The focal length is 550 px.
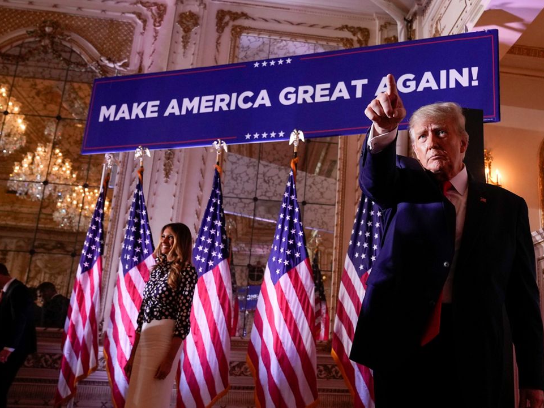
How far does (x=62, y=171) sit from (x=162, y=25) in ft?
6.15

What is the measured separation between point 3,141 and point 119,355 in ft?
9.42

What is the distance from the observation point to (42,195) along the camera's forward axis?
18.4 ft

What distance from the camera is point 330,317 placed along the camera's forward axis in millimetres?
5101

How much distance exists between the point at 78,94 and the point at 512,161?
4.64 meters

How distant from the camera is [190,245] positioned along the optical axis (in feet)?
11.0

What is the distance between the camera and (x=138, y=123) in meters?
3.88

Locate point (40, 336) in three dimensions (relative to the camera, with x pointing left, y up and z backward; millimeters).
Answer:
(2042, -1172, -5006)

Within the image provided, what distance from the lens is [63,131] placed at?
5.76 meters

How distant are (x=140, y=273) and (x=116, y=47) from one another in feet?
9.27

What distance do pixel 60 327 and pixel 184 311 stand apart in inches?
98.6

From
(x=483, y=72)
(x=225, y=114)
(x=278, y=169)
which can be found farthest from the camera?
(x=278, y=169)

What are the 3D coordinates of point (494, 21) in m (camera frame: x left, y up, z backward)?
(-1.93, 1.59, -4.67)

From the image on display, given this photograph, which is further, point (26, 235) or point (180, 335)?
point (26, 235)

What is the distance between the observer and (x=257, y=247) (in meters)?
5.37

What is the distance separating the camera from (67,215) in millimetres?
5540

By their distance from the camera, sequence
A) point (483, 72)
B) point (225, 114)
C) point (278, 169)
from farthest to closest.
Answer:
point (278, 169)
point (225, 114)
point (483, 72)

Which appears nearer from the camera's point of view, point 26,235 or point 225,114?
point 225,114

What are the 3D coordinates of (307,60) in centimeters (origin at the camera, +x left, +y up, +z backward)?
(-23, 93, -355)

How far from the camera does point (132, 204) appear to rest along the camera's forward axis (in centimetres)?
515

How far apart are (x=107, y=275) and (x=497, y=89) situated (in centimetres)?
374

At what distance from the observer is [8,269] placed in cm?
536
